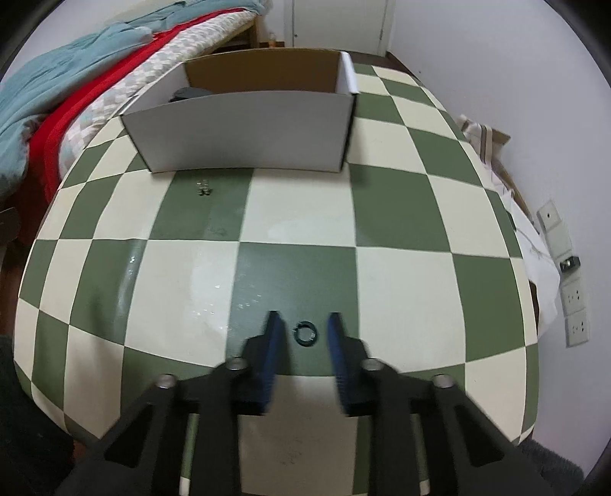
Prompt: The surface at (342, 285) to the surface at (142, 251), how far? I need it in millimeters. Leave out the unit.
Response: 142

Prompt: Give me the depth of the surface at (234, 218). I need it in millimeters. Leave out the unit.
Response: 155

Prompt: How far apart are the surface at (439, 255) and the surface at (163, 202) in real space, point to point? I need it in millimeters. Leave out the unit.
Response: 214

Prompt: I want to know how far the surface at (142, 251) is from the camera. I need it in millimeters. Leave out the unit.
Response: 143

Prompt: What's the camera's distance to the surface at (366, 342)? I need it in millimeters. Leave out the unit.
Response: 123

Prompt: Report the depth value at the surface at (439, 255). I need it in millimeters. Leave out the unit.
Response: 147

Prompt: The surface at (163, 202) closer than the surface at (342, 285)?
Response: No.

